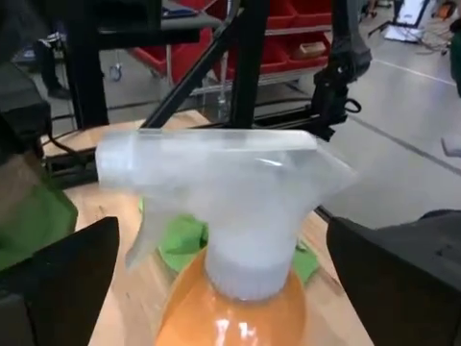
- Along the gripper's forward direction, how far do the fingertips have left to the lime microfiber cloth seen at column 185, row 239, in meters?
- about 0.210 m
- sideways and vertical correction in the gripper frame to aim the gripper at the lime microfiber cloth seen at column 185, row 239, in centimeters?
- left by 2.2 cm, down by 13.2 cm
